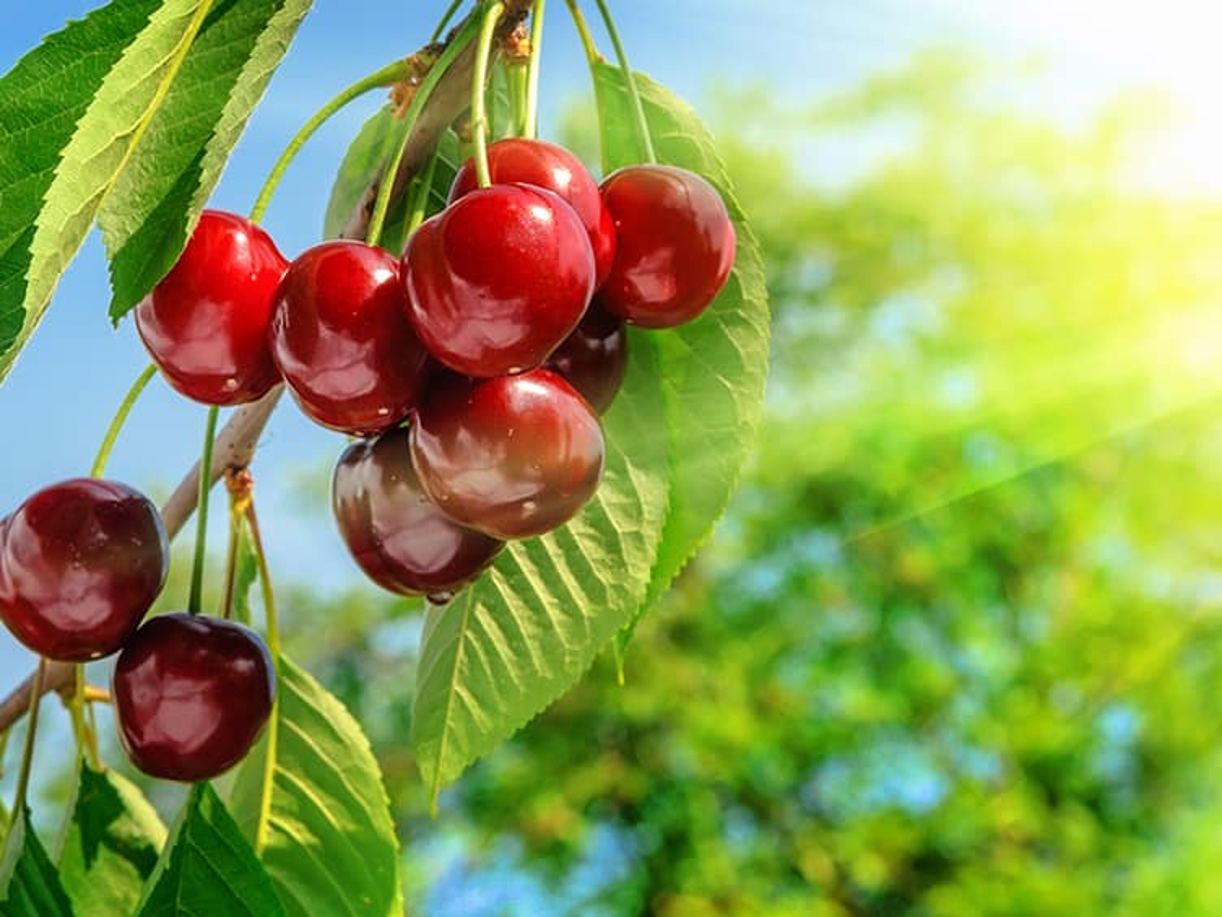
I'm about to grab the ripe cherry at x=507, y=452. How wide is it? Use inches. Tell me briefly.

Measured across, the ripe cherry at x=507, y=452 comes to 0.9 inches.

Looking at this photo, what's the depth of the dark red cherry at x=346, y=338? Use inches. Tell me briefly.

From the lens, the dark red cherry at x=346, y=338 is about 11.2 inches away.

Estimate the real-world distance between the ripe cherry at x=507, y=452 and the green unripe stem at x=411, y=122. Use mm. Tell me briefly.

The ripe cherry at x=507, y=452 and the green unripe stem at x=411, y=122 are 54 millimetres apart.

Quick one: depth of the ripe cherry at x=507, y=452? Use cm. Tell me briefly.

Relative to the camera, the ripe cherry at x=507, y=452 sits at a depth of 28.1 centimetres.

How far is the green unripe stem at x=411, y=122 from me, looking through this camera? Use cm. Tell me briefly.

Measured from the camera, the green unripe stem at x=411, y=122 is 31.1 centimetres away.

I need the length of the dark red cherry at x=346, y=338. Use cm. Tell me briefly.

The span of the dark red cherry at x=346, y=338 along its longest direction is 2.3 centimetres.

